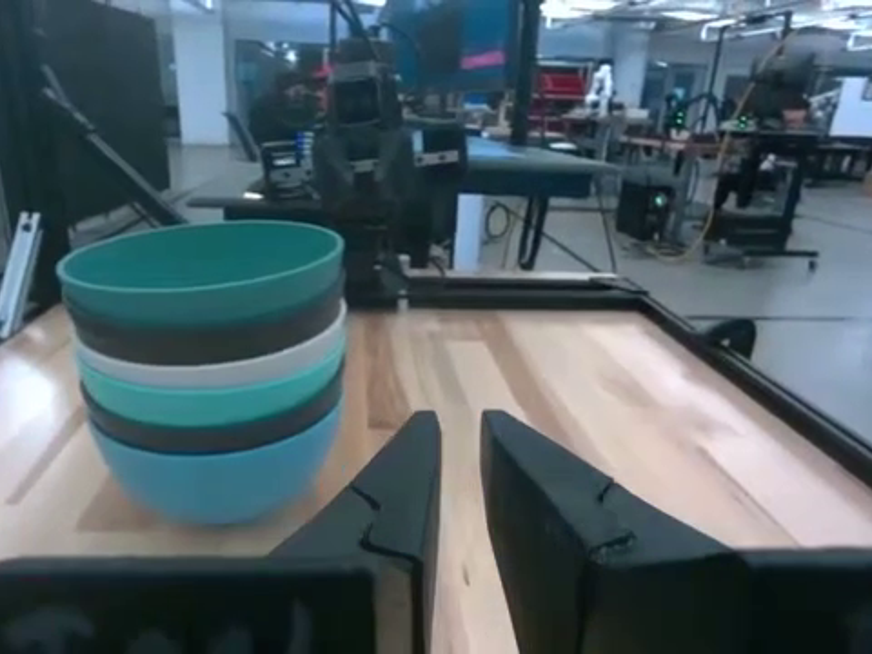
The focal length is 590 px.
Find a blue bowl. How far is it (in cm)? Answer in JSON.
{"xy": [208, 489], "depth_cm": 30.1}
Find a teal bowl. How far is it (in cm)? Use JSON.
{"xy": [227, 287], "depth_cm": 26.1}
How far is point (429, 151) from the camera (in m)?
0.539
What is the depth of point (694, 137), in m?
4.773
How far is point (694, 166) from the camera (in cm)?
491.2
